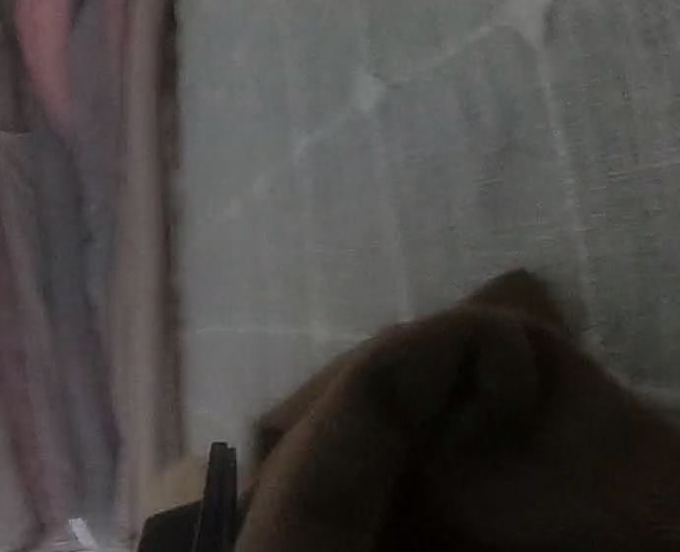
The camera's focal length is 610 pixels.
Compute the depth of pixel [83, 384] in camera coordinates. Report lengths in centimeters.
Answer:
71.8 cm.
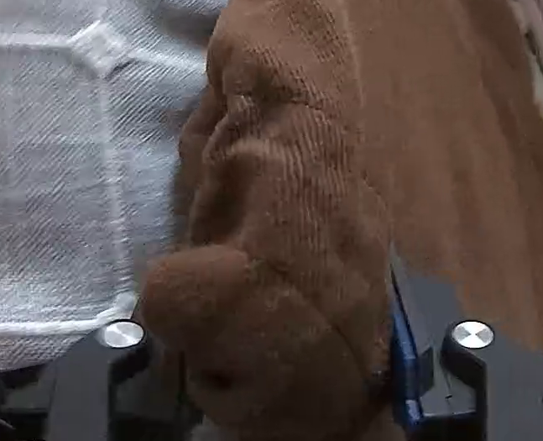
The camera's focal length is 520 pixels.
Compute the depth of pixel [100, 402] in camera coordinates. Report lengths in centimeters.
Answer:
7.3 cm.
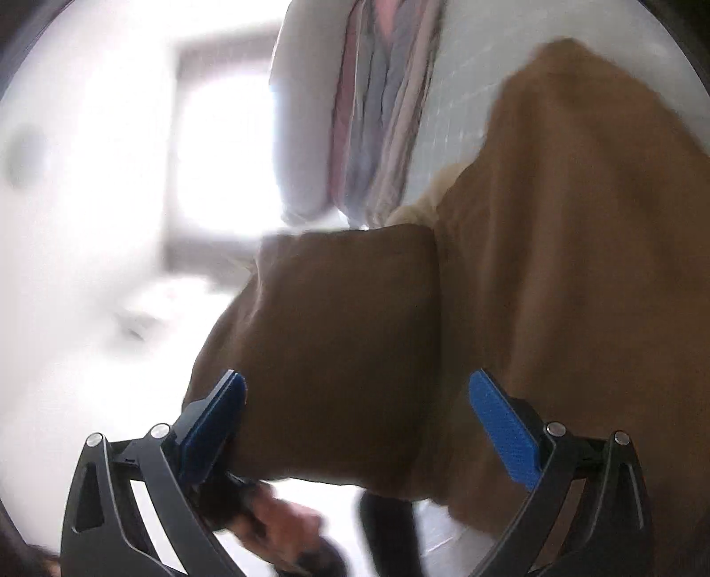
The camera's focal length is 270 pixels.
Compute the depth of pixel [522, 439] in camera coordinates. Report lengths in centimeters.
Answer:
6.6 cm.
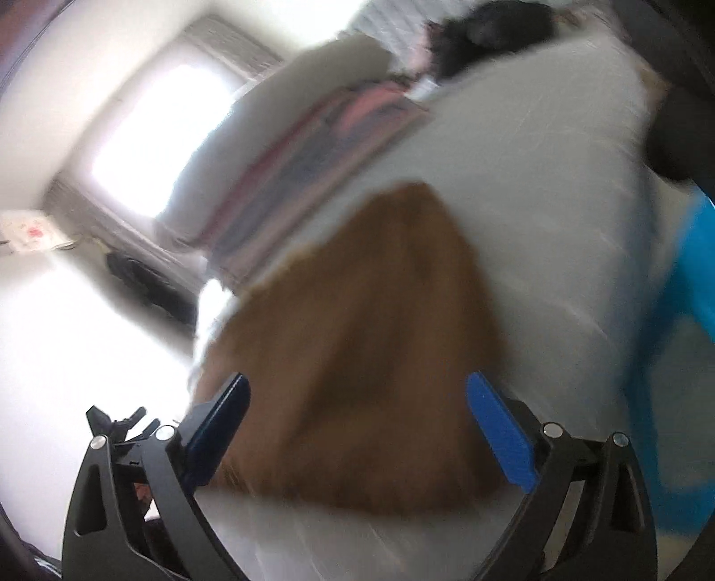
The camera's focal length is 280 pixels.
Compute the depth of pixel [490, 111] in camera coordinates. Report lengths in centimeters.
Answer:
47.6 cm.
